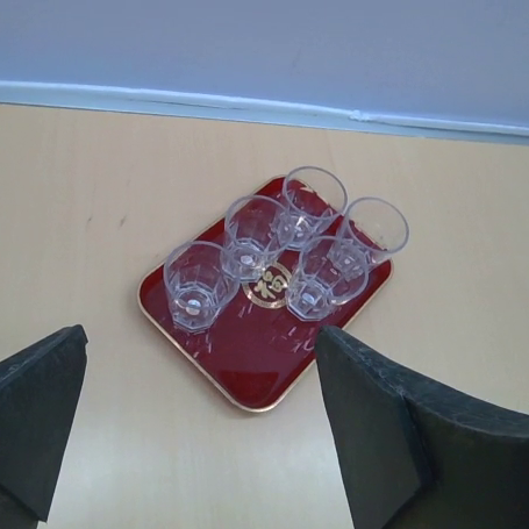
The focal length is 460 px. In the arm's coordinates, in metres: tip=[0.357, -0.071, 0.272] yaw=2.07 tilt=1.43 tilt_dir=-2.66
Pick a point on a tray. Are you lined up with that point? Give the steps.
Tray: at (255, 351)
Spot straight below the gripper: (162, 466)
Error right in the image ~ 0.078 m
Error up in the image ~ 0.101 m
Image right, in the arm's axes = (cos(yaw), sin(yaw)) = (cos(2.07), sin(2.07)) = (-0.479, 0.878)
Image up, in the arm's axes = (-sin(yaw), cos(yaw)) = (-0.878, -0.479)
Move = error right * image right + error up * image up = 0.078 * (-0.479, 0.878) + 0.101 * (-0.878, -0.479) = (-0.126, 0.020) m
Target = tip + move = (0.357, -0.071) + (-0.126, 0.020) = (0.231, -0.051) m
Length of the move = sqrt((-0.126)**2 + 0.020**2) = 0.128 m
Lined up (within 0.02 m)? 0.128 >= 0.02, so no
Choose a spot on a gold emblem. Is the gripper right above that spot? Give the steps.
Gold emblem: at (265, 293)
Spot straight below the gripper: (162, 466)
Error right in the image ~ 0.091 m
Error up in the image ~ 0.162 m
Image right, in the arm's axes = (cos(yaw), sin(yaw)) = (cos(2.07), sin(2.07)) = (-0.479, 0.878)
Image up, in the arm's axes = (-sin(yaw), cos(yaw)) = (-0.878, -0.479)
Move = error right * image right + error up * image up = 0.091 * (-0.479, 0.878) + 0.162 * (-0.878, -0.479) = (-0.186, 0.002) m
Target = tip + move = (0.357, -0.071) + (-0.186, 0.002) = (0.171, -0.069) m
Length of the move = sqrt((-0.186)**2 + 0.002**2) = 0.186 m
Lined up (within 0.02 m)? 0.186 >= 0.02, so no
